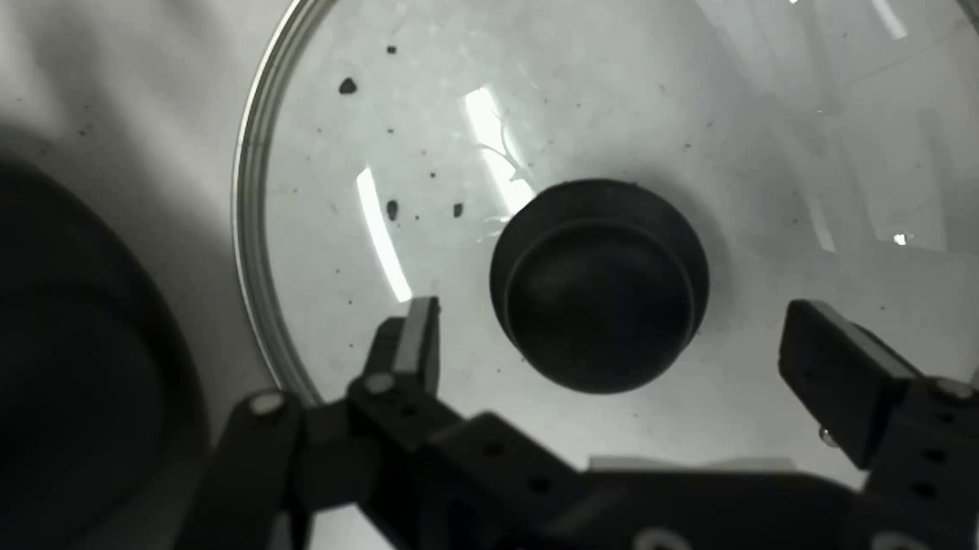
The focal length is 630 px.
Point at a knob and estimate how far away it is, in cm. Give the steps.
Location: (601, 292)
Endpoints: (528, 204), (673, 362)
Size in pixels = sqrt((673 - 528)**2 + (362 - 204)**2) = 214 px
Actual size ~ 5.9 cm
Distance from the camera = focal length * actual size / size in pixels = 630 * 5.9 / 214 = 17.4 cm
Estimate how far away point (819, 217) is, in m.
0.19
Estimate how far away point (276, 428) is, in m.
0.10
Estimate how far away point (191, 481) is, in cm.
22.5
